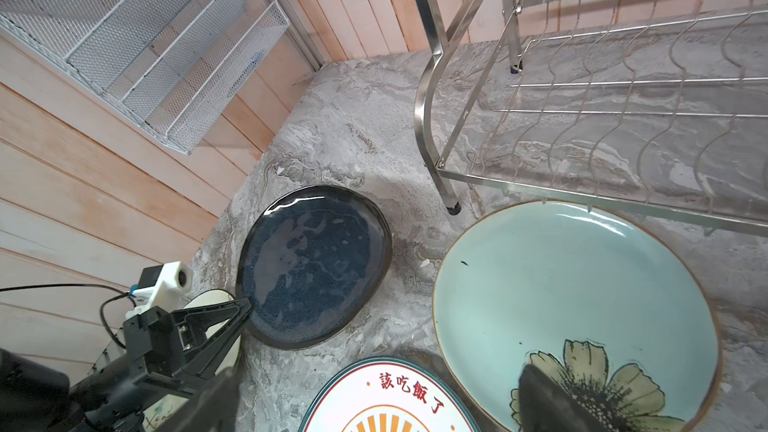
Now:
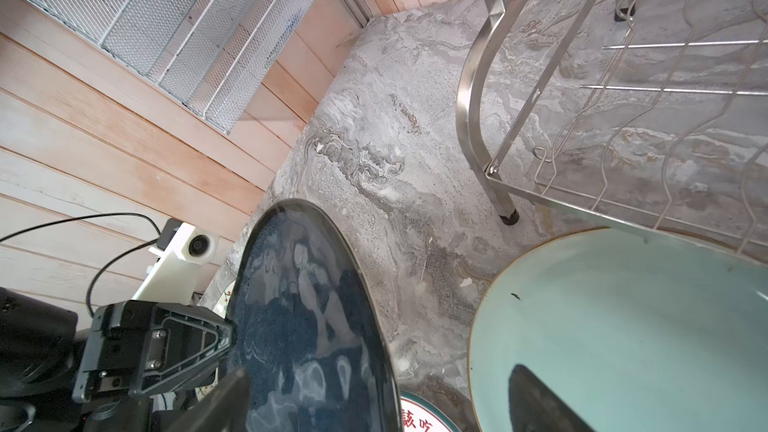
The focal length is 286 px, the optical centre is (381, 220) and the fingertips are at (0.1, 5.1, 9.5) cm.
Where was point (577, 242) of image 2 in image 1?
[504, 215]
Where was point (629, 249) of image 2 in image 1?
[537, 217]
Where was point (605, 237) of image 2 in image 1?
[521, 210]
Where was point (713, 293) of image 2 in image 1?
[588, 237]
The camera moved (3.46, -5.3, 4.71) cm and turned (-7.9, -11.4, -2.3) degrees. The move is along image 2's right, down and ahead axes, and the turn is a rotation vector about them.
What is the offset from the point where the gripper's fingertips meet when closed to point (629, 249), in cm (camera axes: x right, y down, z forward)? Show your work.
In image 1: (537, 217)
Lens distortion: small
With the camera's turn undone = (537, 217) rotated by (7.9, 11.4, 2.3) degrees = (624, 182)
Parallax in y = 182 - 249 = -67 px
Pixels from centre = 182 - 220 = -38 px
Depth = (focal length · move down - pixels from centre · move ahead) / parallax = (286 · (-5.3) - (-38) · 4.71) / (-67) = (-1515.8 - (-178.98)) / (-67) = -1336.82 / (-67) = 20.0 cm
Right of the camera = (x - centre x) · depth / focal length = (629 - 381) · 20.0 / 286 = 17.3 cm
Down from the camera = (y - centre y) · depth / focal length = (249 - 220) · 20.0 / 286 = 2.0 cm
From the fingertips = (right, down, depth) - fingertips = (17.3, 2.0, 20.0) - (0.1, 5.1, 9.5) = (17.2, -3.1, 10.5) cm
Between the fingers? no
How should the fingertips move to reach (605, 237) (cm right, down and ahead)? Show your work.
In image 1: (521, 210)
Lens distortion: small
With the camera's turn undone = (521, 210) rotated by (7.9, 11.4, 2.3) degrees = (604, 174)
Parallax in y = 174 - 237 = -63 px
Pixels from centre = 174 - 220 = -46 px
Depth = (focal length · move down - pixels from centre · move ahead) / parallax = (286 · (-5.3) - (-46) · 4.71) / (-63) = (-1515.8 - (-216.66)) / (-63) = -1299.14 / (-63) = 20.6 cm
Right of the camera = (x - centre x) · depth / focal length = (605 - 381) · 20.6 / 286 = 16.1 cm
Down from the camera = (y - centre y) · depth / focal length = (237 - 220) · 20.6 / 286 = 1.2 cm
From the fingertips = (right, down, depth) - fingertips = (16.1, 1.2, 20.6) - (0.1, 5.1, 9.5) = (16.0, -3.9, 11.1) cm
Between the fingers? no
